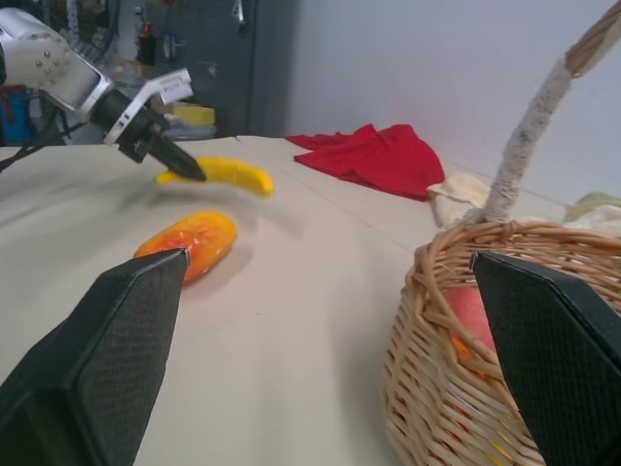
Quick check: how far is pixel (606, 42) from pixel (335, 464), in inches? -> About 10.0 in apart.
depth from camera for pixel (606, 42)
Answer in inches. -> Somewhere near 7.8 in.
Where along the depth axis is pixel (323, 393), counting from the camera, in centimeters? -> 26.4 cm or so.
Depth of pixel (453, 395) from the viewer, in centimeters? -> 18.9 cm from the camera.
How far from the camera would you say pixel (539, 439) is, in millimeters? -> Estimated at 73 mm.
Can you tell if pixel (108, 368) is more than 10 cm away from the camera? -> no
